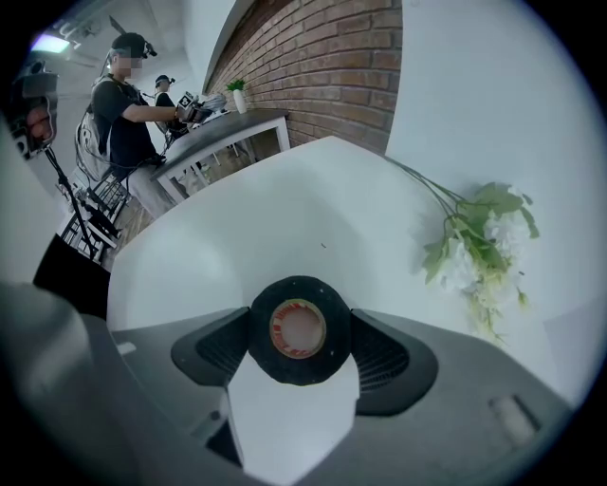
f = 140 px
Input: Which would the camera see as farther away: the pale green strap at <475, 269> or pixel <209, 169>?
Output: There isn't a pale green strap in this view.
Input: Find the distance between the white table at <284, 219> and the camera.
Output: The range from the camera to the white table at <284, 219> is 6.6 inches.
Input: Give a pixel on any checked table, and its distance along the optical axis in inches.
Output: I can't see the checked table here.
